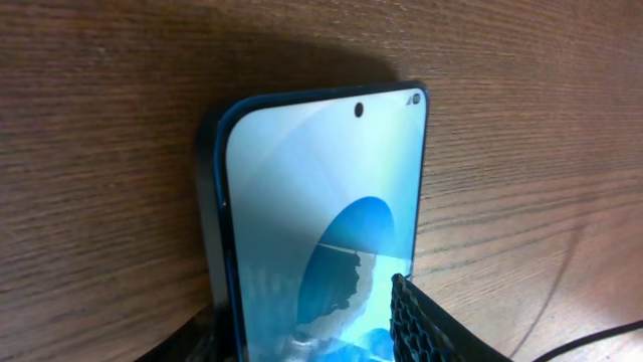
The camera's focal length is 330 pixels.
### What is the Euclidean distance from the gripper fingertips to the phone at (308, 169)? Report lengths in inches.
approximately 1.7 in

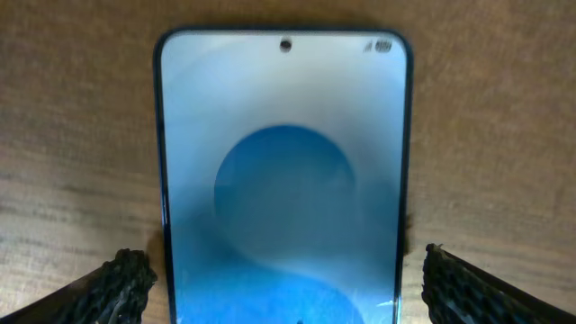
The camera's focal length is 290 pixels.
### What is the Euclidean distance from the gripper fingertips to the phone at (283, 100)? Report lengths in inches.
approximately 2.1 in

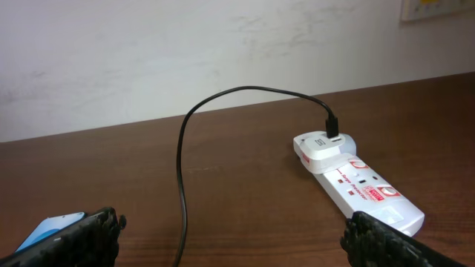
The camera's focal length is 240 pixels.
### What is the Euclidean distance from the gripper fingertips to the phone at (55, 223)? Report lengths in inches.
approximately 15.1 in

